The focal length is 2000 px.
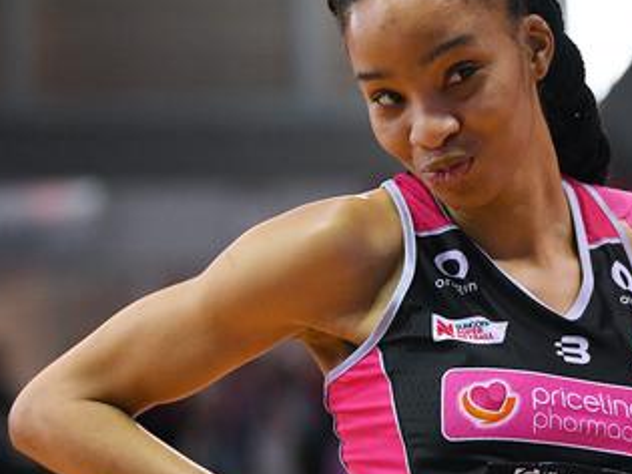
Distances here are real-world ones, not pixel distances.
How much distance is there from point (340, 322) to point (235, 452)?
45.8 feet

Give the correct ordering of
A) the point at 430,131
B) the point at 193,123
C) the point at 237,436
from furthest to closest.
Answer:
the point at 193,123
the point at 237,436
the point at 430,131

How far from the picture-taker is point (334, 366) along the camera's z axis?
2872 mm

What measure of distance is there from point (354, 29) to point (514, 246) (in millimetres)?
414

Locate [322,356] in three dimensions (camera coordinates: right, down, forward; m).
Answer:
(0.01, 0.17, 2.91)

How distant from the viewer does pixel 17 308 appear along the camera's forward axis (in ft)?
69.2

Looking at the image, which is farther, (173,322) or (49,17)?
(49,17)

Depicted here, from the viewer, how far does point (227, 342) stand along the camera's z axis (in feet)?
9.13

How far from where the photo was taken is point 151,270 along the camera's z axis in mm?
19829

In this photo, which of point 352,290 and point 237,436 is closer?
point 352,290

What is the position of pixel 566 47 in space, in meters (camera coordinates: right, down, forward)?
(0.39, -0.29, 3.07)

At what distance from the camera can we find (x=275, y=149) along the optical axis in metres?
19.9

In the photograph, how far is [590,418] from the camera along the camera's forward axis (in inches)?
107

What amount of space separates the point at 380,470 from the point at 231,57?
17.4 meters

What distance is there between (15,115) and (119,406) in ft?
56.8

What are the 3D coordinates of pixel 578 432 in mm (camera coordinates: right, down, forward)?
(358, 267, 2713)

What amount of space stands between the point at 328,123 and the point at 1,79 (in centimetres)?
325

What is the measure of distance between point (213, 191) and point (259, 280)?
17.0 metres

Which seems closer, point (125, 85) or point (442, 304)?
point (442, 304)

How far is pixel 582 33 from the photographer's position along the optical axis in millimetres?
17167

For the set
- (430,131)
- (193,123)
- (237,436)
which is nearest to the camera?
(430,131)

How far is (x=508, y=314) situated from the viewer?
2794 millimetres

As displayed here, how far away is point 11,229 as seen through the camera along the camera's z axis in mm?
19777
